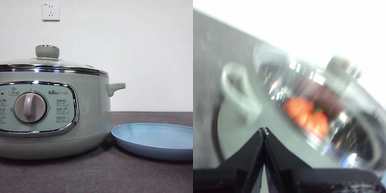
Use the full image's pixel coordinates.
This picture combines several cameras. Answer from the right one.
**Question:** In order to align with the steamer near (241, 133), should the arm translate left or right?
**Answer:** left

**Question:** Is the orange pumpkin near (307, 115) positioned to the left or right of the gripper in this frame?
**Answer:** right

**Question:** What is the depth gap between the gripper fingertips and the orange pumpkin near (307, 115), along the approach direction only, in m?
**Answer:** 0.144 m

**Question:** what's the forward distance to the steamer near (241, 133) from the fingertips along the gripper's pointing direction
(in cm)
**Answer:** 8.2 cm

